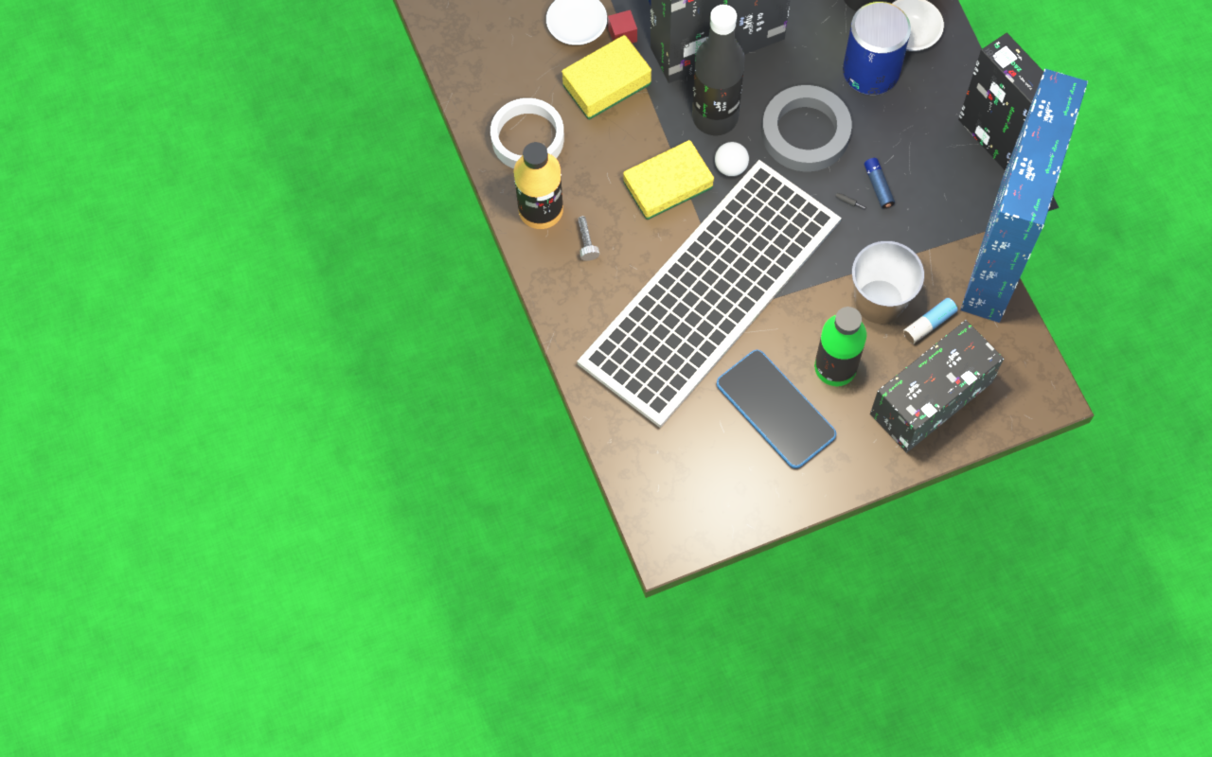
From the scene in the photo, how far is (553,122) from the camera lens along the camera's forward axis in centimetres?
239.5

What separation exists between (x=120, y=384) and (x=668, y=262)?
1192 millimetres

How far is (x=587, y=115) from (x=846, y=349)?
48.7 cm

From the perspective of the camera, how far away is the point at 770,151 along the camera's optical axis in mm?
2377

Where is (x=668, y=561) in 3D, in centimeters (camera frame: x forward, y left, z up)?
(218.4, -7.2, -21.4)

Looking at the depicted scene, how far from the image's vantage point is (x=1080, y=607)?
2937mm

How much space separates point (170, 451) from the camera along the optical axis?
10.018 ft

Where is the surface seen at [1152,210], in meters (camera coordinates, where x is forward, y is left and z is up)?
(3.196, -0.935, 0.287)

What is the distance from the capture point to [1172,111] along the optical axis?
10.721 ft

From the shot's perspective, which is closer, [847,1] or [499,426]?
[847,1]

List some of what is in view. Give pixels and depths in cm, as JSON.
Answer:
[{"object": "cup", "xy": [885, 280], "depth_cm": 231.0}, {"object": "bottle", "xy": [719, 76], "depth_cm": 226.3}]

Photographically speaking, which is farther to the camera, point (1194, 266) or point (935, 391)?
point (1194, 266)

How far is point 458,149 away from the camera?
2394 mm

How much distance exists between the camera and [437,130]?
3.272 m

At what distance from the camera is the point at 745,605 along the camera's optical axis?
2.945 metres

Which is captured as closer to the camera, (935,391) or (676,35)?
(935,391)

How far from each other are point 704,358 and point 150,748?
118.2 cm

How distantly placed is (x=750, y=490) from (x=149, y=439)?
1.250m
